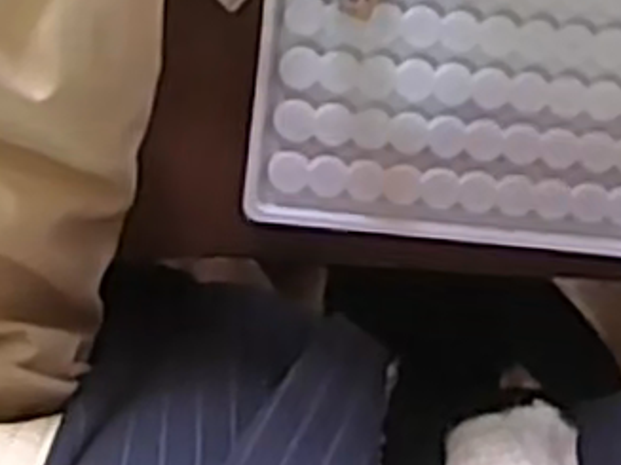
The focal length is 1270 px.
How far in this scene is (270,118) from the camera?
0.385m

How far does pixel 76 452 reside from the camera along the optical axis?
311mm

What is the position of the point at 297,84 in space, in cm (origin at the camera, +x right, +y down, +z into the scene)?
(-0.4, -4.5, 38.3)

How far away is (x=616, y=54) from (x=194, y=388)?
0.164 m

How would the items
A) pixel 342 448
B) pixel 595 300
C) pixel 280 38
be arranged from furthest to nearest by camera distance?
pixel 595 300
pixel 280 38
pixel 342 448

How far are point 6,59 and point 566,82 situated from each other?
7.11 inches

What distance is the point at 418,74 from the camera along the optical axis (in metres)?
0.384

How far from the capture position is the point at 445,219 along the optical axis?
1.286 ft

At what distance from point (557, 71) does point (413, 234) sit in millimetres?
66

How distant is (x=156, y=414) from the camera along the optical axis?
323mm

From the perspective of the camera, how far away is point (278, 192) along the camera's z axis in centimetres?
38.8

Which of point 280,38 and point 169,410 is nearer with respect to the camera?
point 169,410

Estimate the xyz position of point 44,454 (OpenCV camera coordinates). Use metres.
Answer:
(-0.064, 0.053, 0.309)

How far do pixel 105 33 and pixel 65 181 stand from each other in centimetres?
4.1

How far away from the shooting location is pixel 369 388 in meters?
0.331

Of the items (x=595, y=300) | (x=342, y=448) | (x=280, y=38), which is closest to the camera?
(x=342, y=448)

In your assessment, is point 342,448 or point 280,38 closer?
point 342,448

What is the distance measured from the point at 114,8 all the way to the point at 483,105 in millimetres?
139

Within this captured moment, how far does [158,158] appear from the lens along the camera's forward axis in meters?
0.394

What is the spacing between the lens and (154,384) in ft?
1.111

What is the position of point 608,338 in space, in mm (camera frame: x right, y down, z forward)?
(108, 38, 462)

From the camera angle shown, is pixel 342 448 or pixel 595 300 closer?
pixel 342 448
